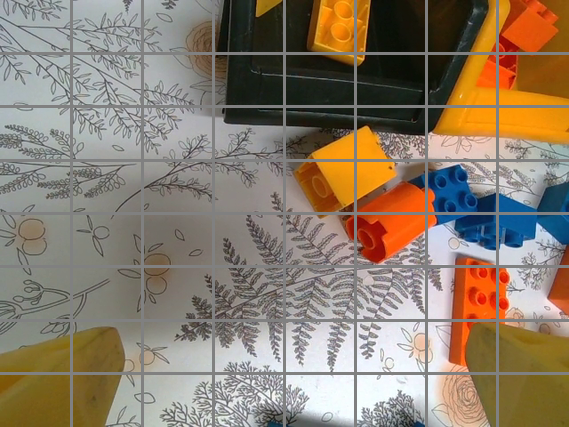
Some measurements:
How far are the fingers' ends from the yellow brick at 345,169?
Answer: My estimate: 10.4 centimeters.
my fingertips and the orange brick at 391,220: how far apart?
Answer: 10.5 centimeters from the fingertips.
